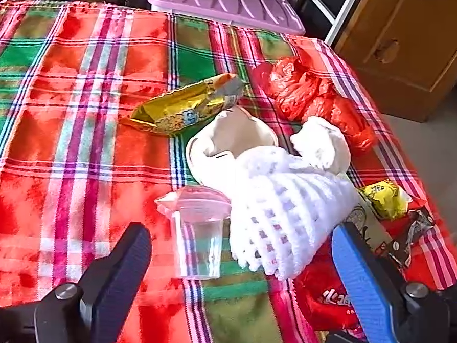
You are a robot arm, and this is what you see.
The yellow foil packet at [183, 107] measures 31 mm across.
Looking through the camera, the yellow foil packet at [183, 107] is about 238 mm away.
